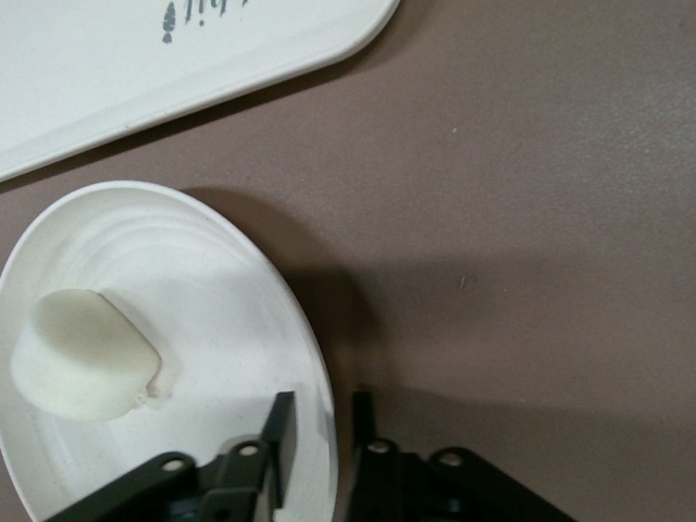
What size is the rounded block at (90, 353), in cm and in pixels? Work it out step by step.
Physical size ≈ 4.8 cm
Endpoints: (63, 416), (112, 305)
Size in pixels = √((112 - 63)² + (416 - 305)²) = 121 px
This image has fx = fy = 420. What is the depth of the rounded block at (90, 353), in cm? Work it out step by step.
Depth = focal length · physical size / size in pixels = 420 · 4.8 / 121 = 16.7 cm
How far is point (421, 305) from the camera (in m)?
0.153
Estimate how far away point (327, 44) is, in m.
0.149
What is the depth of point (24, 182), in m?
0.228
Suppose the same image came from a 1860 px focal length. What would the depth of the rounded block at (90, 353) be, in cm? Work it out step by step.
Depth = focal length · physical size / size in pixels = 1860 · 4.8 / 121 = 73.8 cm
